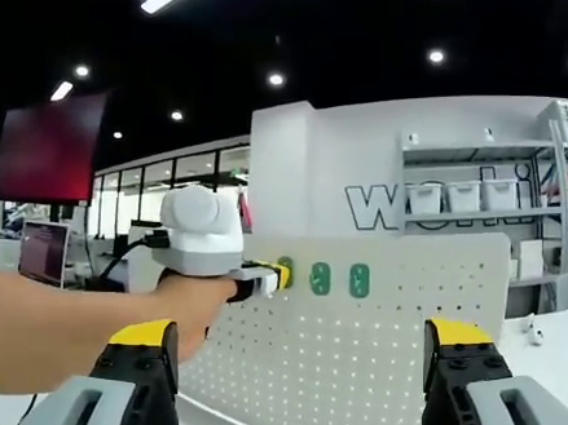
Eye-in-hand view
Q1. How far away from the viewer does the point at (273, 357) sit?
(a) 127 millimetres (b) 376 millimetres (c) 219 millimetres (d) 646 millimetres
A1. (b) 376 millimetres

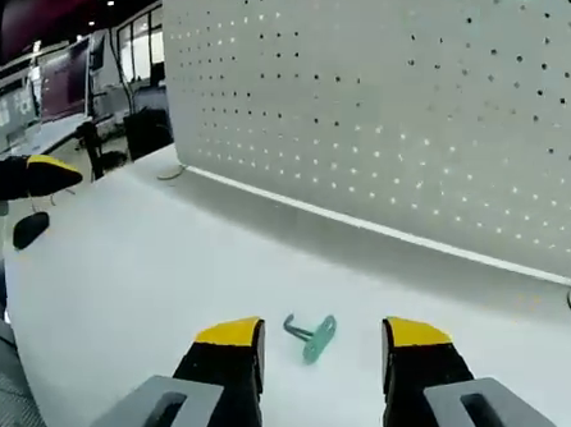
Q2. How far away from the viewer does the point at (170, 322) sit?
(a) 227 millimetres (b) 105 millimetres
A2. (a) 227 millimetres

